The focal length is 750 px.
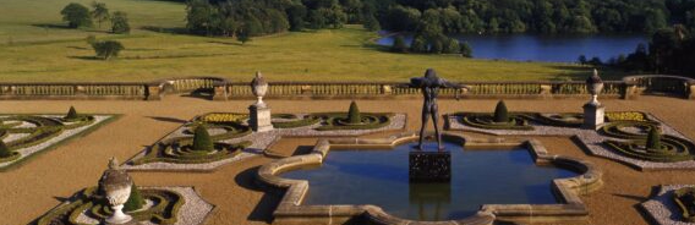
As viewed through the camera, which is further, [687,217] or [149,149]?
[149,149]

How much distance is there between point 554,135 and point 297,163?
1109cm

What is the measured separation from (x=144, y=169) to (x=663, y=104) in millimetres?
25214

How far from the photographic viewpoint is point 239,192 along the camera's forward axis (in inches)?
933

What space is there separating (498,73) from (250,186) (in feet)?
165

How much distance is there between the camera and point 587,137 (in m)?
29.8

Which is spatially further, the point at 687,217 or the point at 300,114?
the point at 300,114

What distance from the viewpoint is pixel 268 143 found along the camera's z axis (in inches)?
1185

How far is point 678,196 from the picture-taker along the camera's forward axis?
21051 millimetres

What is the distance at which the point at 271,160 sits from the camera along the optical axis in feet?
90.1

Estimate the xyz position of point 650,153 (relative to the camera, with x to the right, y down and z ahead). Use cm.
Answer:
(1086, 149, 2603)

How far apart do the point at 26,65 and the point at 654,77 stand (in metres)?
60.2

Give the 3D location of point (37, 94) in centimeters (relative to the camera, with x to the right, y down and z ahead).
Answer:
(-1634, -97, 4261)

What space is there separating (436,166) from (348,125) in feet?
31.2

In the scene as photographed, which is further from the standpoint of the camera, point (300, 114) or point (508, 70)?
point (508, 70)

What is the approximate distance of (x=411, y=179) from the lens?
2405 cm

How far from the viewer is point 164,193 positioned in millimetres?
23182

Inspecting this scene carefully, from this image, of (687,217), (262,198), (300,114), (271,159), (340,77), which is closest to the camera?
(687,217)

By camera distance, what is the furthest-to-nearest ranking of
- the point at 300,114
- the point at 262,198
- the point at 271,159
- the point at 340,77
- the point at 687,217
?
the point at 340,77 > the point at 300,114 > the point at 271,159 > the point at 262,198 > the point at 687,217

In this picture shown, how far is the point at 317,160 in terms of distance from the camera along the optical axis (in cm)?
2688

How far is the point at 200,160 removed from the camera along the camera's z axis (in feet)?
89.6

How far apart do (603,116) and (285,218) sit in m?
18.2

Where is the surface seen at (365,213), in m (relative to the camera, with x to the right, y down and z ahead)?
(0.50, 2.66, 20.06)
